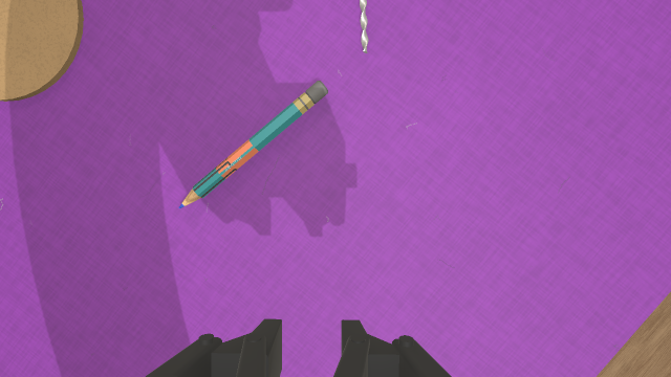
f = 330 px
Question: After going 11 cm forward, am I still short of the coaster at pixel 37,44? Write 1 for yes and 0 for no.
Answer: 0

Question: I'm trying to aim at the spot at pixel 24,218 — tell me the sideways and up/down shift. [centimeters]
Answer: Left by 18.6 cm; up by 3.8 cm.

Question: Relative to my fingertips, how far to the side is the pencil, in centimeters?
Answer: Left by 3.7 cm.

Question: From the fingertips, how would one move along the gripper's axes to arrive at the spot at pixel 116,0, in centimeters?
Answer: Left by 12.4 cm; up by 17.1 cm; forward by 7.9 cm.

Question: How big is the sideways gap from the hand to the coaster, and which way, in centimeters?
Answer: Left by 17.1 cm.

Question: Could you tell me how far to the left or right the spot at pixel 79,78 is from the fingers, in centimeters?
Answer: Left by 14.8 cm.

